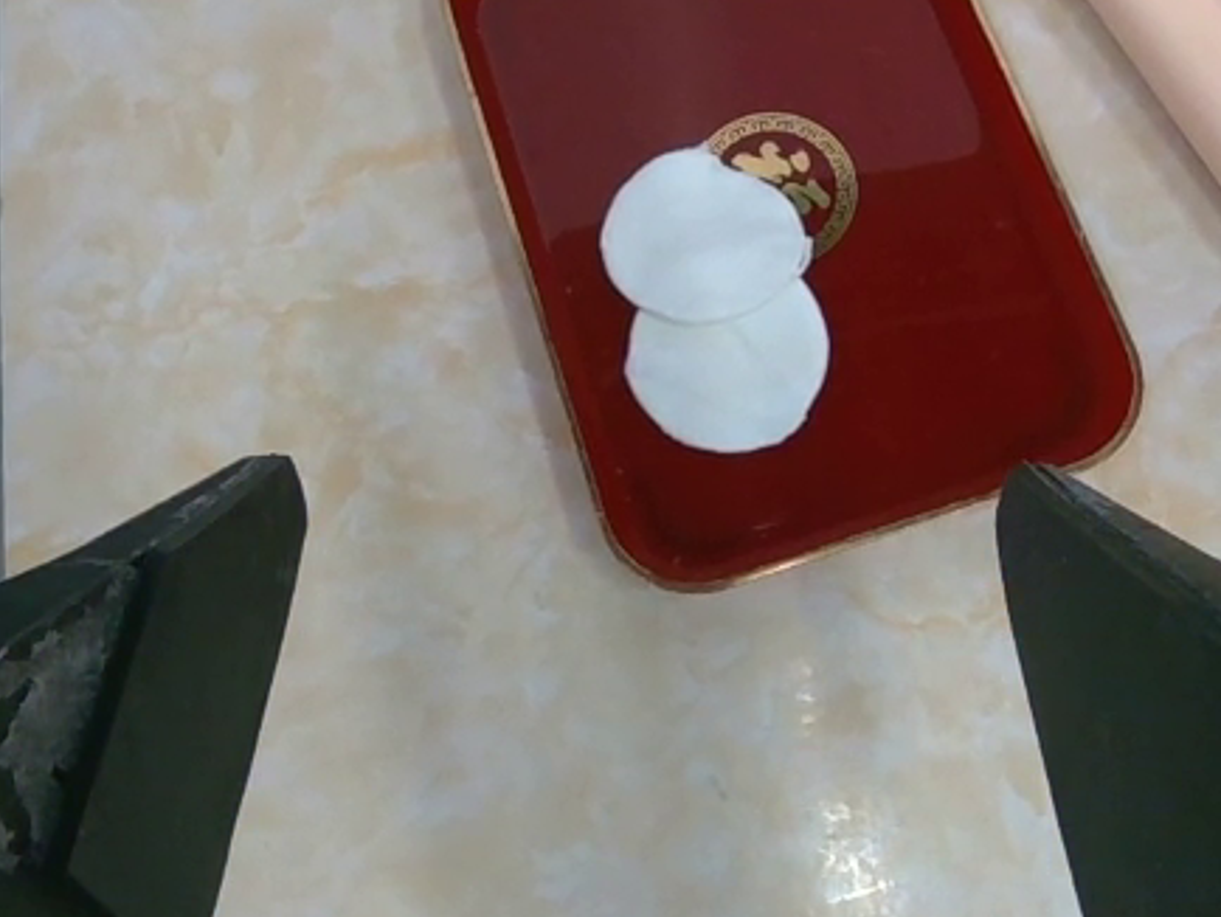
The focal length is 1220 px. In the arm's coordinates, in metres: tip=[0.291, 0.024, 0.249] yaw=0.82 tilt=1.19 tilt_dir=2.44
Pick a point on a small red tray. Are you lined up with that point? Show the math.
Small red tray: pixel (721, 4)
Going straight down, the gripper lands at: (722, 645)
Error right in the image ≈ 0.005 m
Error up in the image ≈ 0.216 m
Image right, in the arm's axes = (cos(yaw), sin(yaw)) = (cos(0.82), sin(0.82)) = (0.682, 0.731)
Image up, in the arm's axes = (-sin(yaw), cos(yaw)) = (-0.731, 0.682)
Move = error right × image right + error up × image up = 0.005 × (0.682, 0.731) + 0.216 × (-0.731, 0.682) = (-0.154, 0.151) m
Target = tip + move = (0.291, 0.024) + (-0.154, 0.151) = (0.137, 0.175) m
Length of the move = √((-0.154)² + 0.151²) = 0.216 m
Lined up (within 0.02 m)? 0.216 ≥ 0.02, so no
